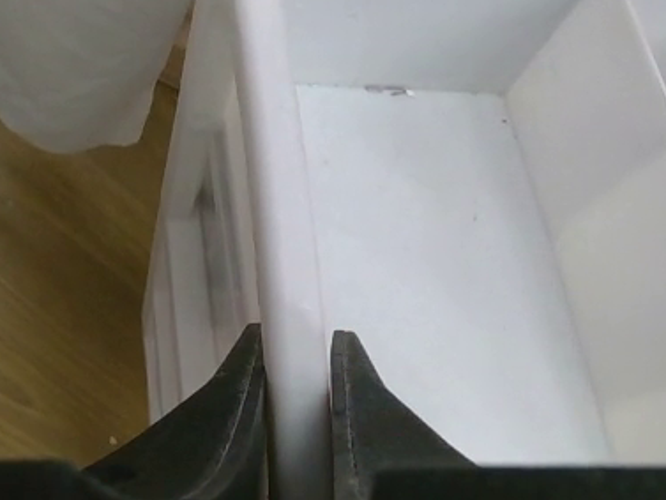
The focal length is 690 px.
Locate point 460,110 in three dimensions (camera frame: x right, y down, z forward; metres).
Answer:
(0.048, -0.053, 0.262)

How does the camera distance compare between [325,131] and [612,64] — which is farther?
[325,131]

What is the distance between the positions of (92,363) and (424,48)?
251mm

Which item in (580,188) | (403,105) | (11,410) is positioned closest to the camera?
(580,188)

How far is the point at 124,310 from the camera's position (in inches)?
15.33

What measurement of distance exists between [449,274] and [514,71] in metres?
0.082

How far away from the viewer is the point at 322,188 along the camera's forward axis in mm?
232

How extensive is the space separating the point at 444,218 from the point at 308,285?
12.3 centimetres

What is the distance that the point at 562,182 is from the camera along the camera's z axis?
24.2 centimetres

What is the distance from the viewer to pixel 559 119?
0.792ft

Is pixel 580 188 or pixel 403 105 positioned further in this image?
pixel 403 105

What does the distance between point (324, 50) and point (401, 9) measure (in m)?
0.029

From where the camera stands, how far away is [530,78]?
0.253m

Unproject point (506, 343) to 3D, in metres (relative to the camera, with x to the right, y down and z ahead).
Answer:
(0.057, 0.031, 0.227)

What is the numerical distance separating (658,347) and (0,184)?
320mm

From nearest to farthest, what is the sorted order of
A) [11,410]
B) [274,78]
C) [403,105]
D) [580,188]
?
[274,78] → [580,188] → [403,105] → [11,410]

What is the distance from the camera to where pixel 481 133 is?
261 millimetres

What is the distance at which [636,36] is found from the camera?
0.207 meters

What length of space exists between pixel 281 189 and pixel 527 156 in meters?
0.150

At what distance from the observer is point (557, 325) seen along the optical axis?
23.5 cm

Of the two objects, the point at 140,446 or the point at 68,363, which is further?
the point at 68,363

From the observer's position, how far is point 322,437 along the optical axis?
0.381ft

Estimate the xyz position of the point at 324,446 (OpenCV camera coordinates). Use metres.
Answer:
(-0.001, 0.033, 0.116)
